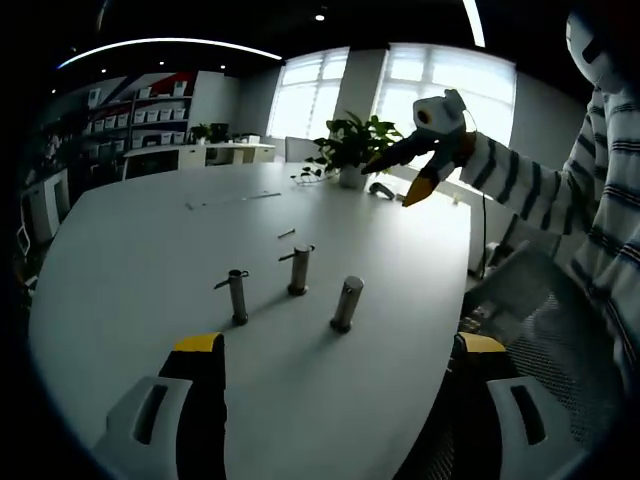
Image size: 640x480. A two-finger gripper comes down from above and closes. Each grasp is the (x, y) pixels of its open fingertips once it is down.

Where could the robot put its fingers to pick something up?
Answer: [[228, 291], [249, 302]]

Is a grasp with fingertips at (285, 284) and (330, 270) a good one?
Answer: No

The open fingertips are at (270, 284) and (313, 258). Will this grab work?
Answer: Yes

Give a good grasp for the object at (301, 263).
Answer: [[291, 262], [307, 277]]

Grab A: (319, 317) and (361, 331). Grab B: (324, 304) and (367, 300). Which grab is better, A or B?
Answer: B

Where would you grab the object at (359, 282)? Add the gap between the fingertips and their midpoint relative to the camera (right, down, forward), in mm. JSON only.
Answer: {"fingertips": [[328, 297], [365, 309]], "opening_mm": 41, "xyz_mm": [12, 62, 217]}

